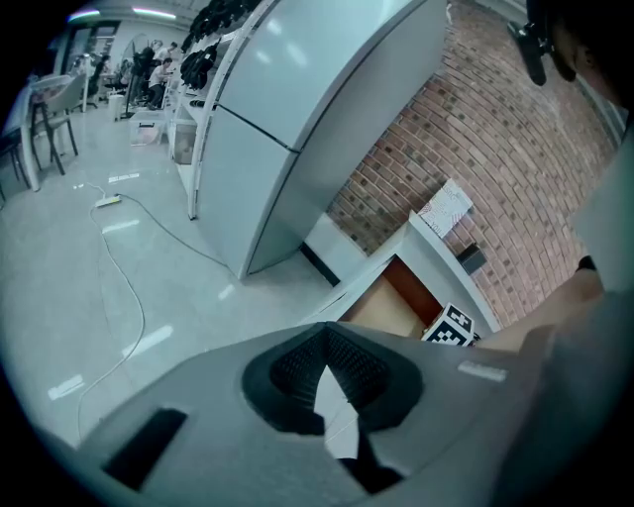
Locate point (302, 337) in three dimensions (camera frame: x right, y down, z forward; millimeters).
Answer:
(-11, 51, 80)

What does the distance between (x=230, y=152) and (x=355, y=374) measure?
26.14 inches

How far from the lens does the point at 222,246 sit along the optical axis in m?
0.686

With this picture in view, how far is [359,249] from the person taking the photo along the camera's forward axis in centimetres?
97.6

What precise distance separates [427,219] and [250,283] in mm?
991

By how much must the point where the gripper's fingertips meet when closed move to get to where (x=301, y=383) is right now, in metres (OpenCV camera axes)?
(-0.020, 0.024, -0.040)

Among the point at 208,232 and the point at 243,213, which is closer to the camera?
the point at 243,213

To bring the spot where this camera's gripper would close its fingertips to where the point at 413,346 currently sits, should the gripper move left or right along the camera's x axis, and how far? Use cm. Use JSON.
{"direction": "right", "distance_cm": 3.8}

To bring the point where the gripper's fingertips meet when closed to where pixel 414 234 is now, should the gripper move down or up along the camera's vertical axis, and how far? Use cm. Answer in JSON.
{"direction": "up", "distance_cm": 9.0}

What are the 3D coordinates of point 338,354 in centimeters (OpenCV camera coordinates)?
(1.1, 6.8, 8.6)

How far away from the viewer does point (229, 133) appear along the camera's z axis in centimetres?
40.7

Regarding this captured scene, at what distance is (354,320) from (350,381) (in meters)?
0.334

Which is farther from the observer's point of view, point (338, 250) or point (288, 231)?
point (338, 250)

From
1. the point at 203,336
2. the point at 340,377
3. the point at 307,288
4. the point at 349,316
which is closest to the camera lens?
the point at 340,377

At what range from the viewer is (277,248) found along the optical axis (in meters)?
0.811

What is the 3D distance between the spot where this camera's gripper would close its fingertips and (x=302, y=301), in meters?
0.837

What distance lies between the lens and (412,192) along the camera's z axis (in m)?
0.719

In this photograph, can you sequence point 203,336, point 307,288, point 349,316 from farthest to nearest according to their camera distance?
point 307,288, point 203,336, point 349,316

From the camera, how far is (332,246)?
3.412 feet

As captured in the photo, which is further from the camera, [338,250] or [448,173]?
[338,250]

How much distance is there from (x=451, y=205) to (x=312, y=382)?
876 millimetres

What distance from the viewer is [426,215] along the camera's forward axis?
638 mm

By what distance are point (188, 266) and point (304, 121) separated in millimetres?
843

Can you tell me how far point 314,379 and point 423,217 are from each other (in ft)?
2.613

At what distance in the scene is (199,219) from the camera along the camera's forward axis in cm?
76.4

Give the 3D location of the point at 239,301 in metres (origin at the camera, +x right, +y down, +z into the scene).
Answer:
(-0.423, 0.264, 0.688)

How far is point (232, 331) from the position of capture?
589mm
